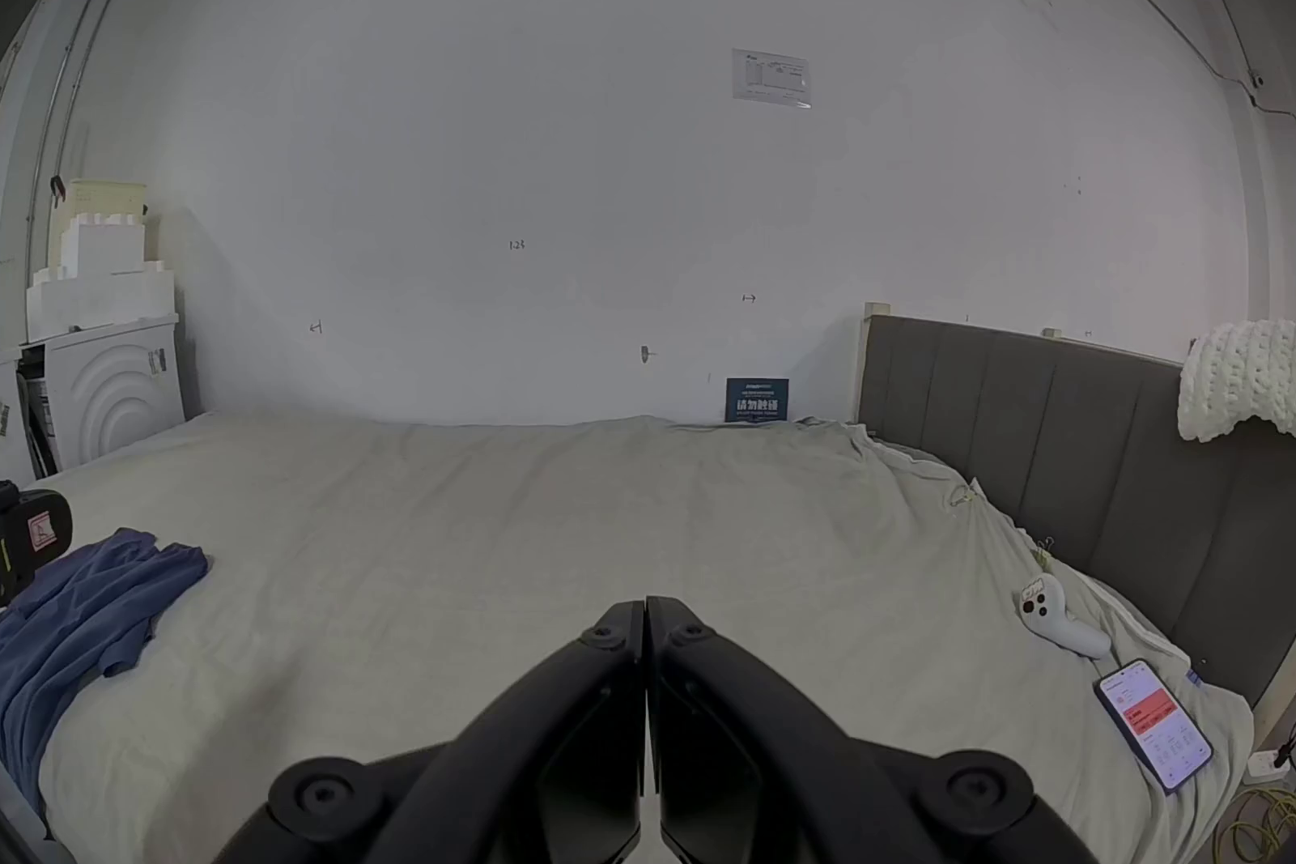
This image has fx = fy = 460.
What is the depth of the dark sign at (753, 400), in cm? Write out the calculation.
Actual size ≈ 17.3 cm
Opposite edges: (726, 400), (787, 400)
Size in the image = 787 - 726 = 61 px
Distance = focal length · actual size / size in the image = 460 · 17.3 / 61 = 130.5 cm
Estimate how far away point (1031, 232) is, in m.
1.16
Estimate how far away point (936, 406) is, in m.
0.79
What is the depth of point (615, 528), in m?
0.63
